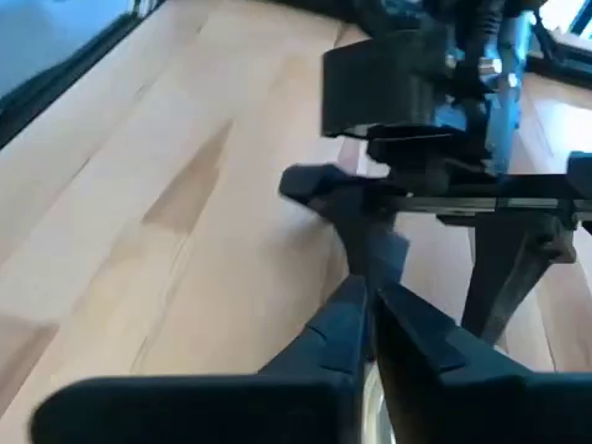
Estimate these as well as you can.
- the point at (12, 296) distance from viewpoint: 0.210 m
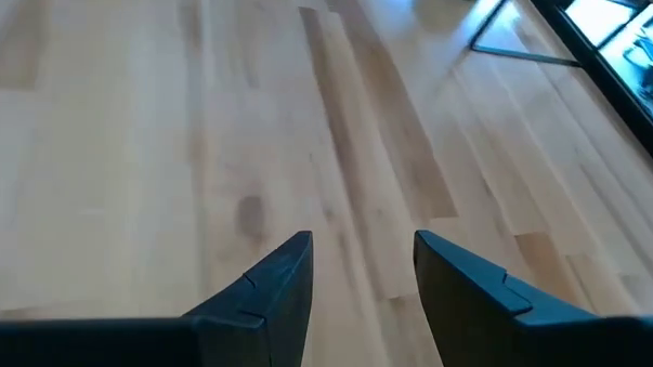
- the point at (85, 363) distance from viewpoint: 0.037 m
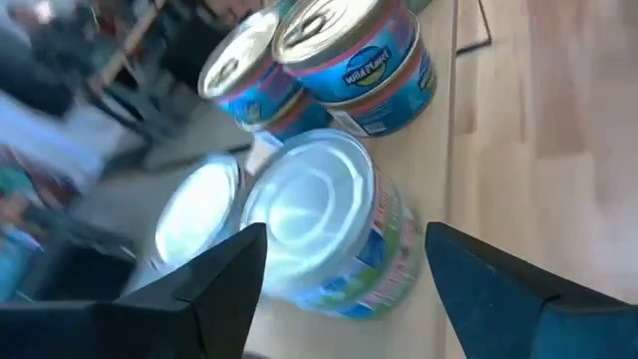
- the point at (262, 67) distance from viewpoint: 0.222 m
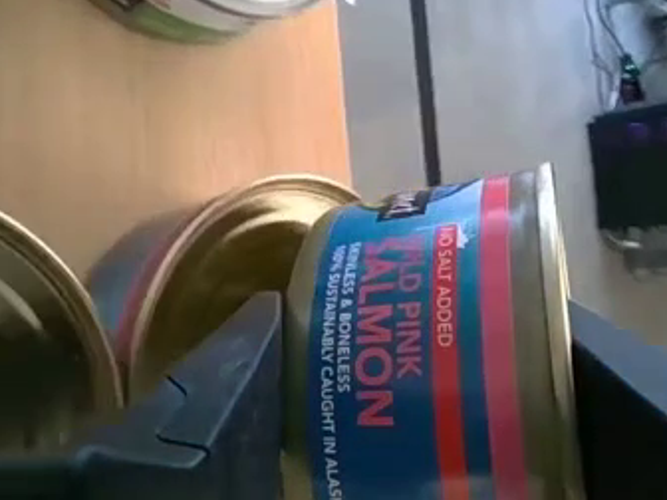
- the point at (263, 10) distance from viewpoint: 0.162 m
